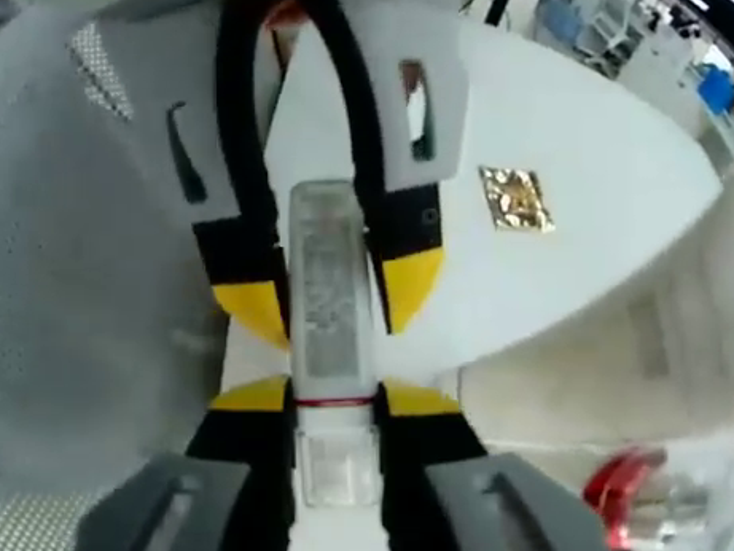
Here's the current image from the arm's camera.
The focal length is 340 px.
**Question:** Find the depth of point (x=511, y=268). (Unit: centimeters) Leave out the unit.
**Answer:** 23.5

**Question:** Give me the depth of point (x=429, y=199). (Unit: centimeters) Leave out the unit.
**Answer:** 9.0

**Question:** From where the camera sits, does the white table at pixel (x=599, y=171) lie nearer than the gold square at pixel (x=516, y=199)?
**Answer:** No

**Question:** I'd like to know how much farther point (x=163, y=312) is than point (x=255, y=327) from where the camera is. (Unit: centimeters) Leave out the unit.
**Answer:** 6.7

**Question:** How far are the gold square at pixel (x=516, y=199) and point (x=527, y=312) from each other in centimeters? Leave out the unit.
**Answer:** 10.1

